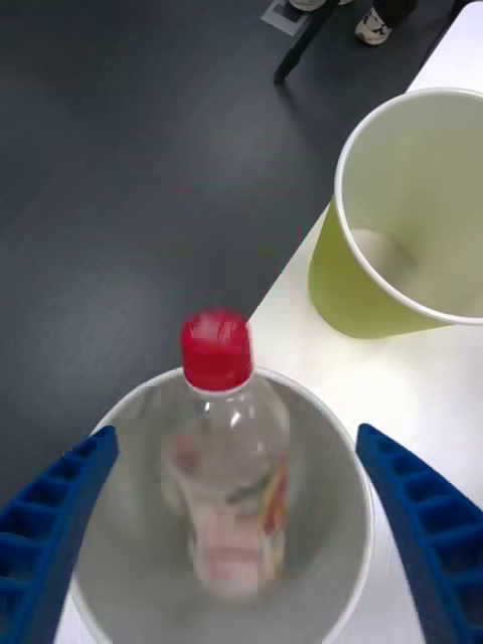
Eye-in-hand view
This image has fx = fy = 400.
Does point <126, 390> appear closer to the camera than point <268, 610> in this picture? No
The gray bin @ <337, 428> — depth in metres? Maybe 0.28m.
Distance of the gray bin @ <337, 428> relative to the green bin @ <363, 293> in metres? About 0.13m, straight-line.
